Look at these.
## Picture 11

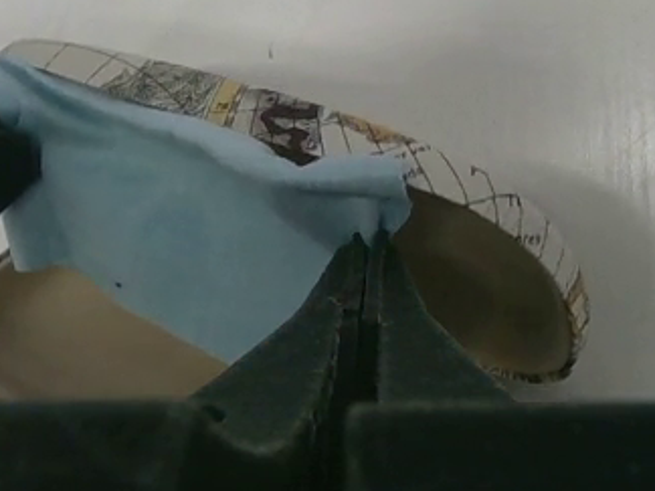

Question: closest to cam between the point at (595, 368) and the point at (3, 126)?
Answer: The point at (595, 368)

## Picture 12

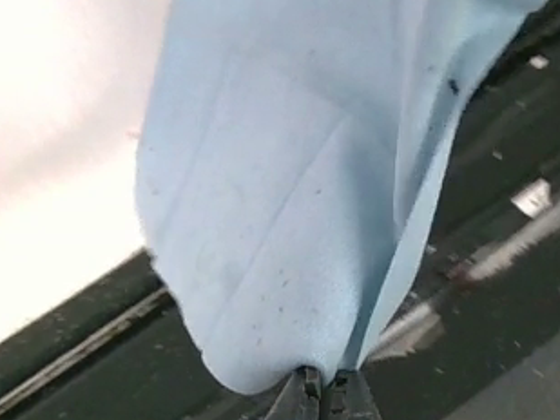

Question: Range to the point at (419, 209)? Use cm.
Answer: 14.0 cm

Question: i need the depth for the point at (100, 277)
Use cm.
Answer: 23.8 cm

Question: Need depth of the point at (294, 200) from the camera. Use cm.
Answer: 14.3 cm

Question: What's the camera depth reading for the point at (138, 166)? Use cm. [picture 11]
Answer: 18.2 cm

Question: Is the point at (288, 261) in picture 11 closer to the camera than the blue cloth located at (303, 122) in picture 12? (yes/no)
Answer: No

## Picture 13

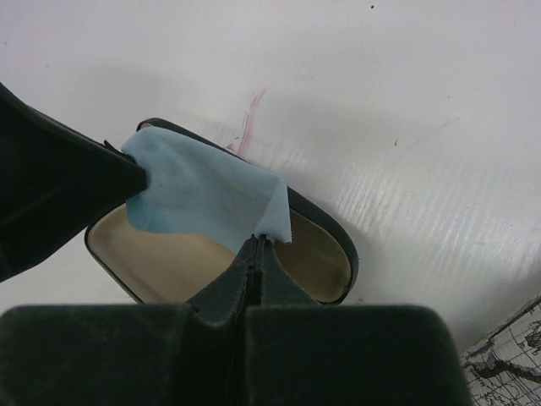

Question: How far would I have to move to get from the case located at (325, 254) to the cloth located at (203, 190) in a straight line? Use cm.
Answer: 7.8 cm

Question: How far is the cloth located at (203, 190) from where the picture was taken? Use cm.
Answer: 18.7 cm

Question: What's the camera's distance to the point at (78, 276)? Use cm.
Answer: 27.3 cm

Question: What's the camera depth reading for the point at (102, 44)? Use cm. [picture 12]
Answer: 21.5 cm

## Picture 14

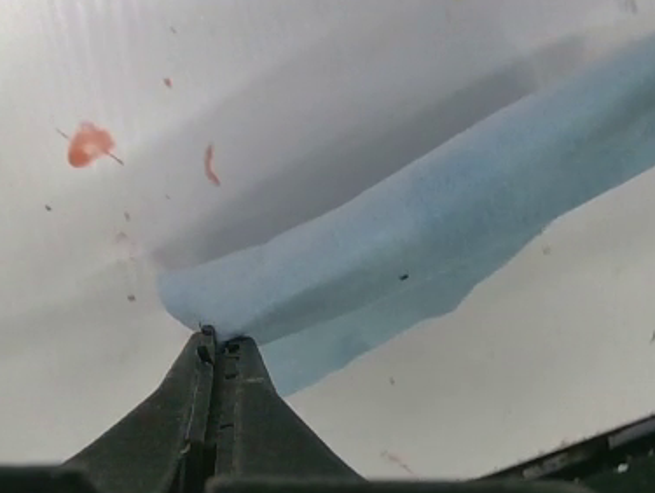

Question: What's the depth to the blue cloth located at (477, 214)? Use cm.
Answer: 16.2 cm

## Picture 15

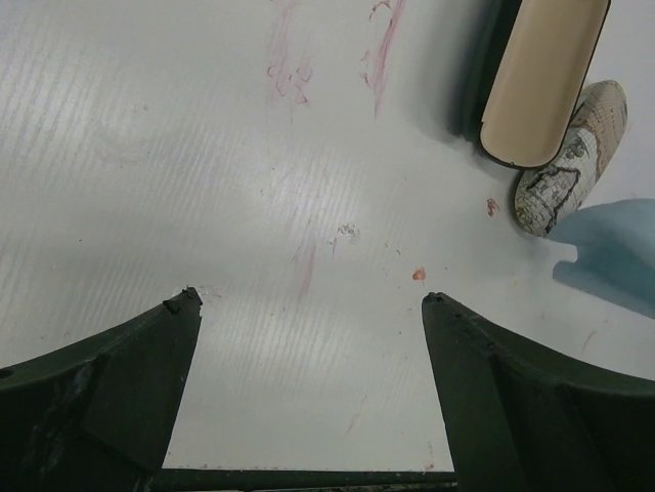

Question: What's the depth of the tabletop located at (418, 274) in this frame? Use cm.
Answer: 30.6 cm

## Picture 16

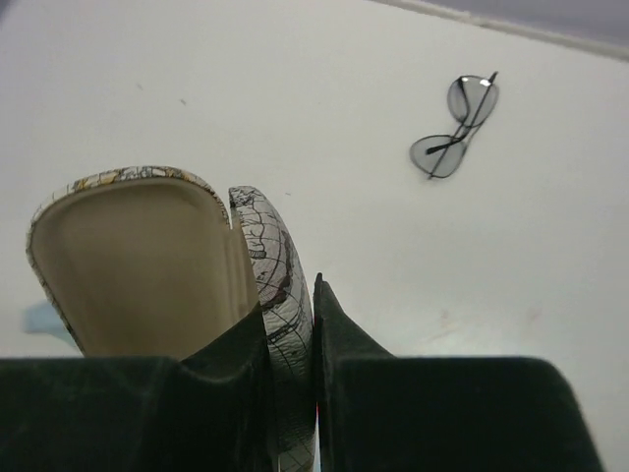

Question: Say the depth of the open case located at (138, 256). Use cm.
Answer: 12.0 cm

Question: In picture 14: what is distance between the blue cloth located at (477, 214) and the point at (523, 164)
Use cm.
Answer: 1.5 cm

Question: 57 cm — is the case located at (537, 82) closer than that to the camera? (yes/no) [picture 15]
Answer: Yes

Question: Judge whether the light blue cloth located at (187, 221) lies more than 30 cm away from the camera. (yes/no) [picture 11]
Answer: No

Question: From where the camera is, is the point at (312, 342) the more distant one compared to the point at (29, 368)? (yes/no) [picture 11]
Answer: No

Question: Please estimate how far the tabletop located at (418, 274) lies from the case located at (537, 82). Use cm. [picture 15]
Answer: 17.6 cm

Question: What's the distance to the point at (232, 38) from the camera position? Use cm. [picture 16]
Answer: 46.6 cm

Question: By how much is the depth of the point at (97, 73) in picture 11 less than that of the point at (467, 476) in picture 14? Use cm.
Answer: 8.5 cm

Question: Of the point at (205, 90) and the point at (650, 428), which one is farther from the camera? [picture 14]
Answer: The point at (650, 428)

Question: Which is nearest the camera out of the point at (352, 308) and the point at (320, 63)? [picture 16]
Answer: The point at (352, 308)

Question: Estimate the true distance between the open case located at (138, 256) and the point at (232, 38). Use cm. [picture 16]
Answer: 42.8 cm

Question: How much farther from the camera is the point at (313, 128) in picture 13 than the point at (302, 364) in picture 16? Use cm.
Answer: 11.2 cm

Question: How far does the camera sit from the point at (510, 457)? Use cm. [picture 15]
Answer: 8.1 cm

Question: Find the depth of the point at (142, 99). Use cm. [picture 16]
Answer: 44.7 cm

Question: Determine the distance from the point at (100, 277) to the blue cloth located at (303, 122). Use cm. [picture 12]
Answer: 11.9 cm

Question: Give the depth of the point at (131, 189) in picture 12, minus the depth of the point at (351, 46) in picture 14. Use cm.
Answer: 3.1 cm

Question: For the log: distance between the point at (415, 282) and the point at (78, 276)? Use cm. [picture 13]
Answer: 25.7 cm

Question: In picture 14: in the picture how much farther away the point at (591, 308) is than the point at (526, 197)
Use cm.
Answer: 9.7 cm

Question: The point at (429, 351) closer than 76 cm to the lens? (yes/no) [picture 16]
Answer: Yes

